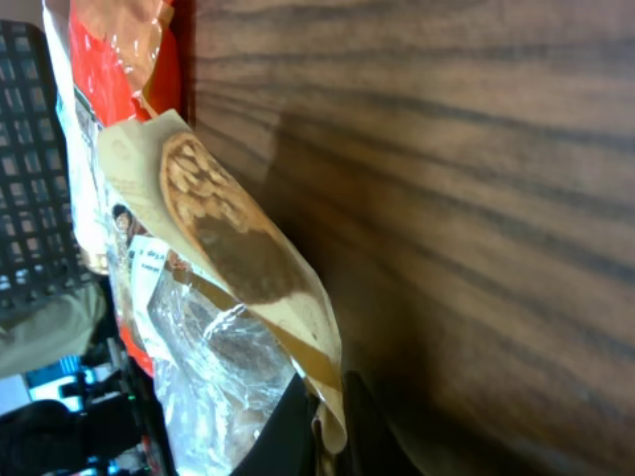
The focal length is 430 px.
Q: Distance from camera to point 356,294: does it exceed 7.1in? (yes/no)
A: no
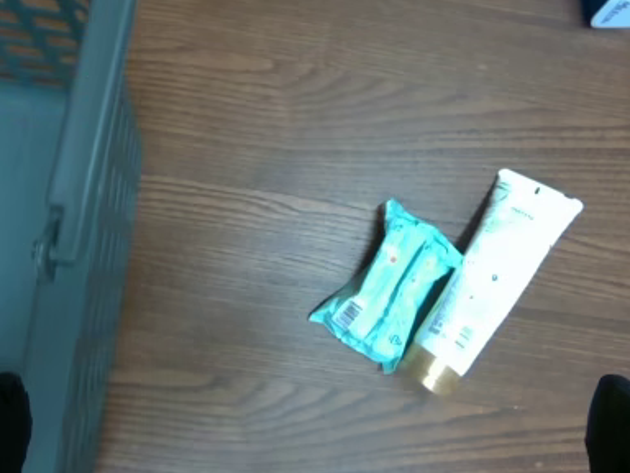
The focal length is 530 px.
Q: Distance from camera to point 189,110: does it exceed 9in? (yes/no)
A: yes
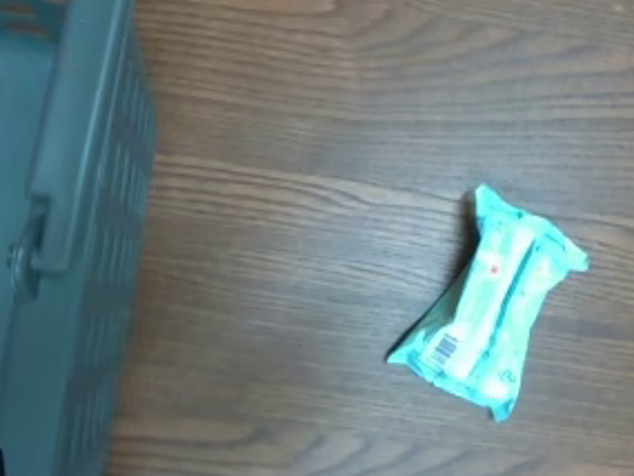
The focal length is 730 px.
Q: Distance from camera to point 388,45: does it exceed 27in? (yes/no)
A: no
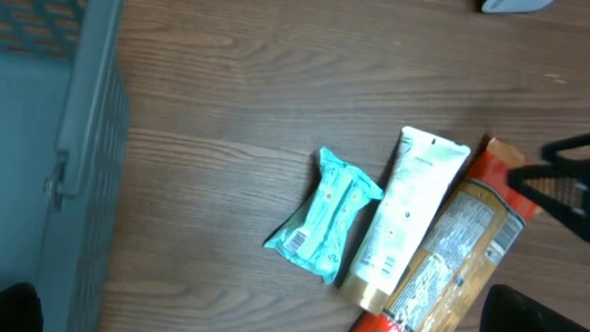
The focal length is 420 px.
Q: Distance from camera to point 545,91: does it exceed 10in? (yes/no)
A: yes
